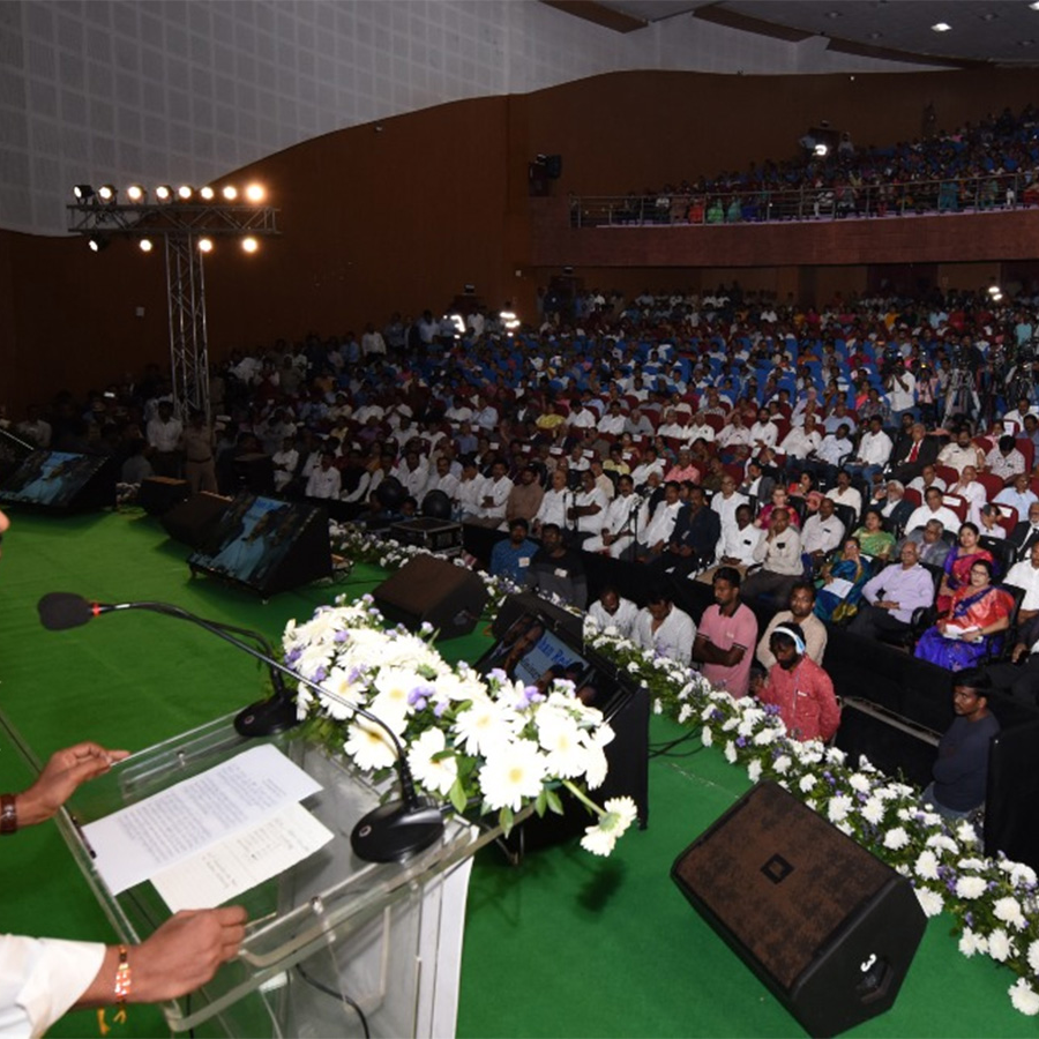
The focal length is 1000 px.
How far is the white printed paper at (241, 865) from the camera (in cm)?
164.5
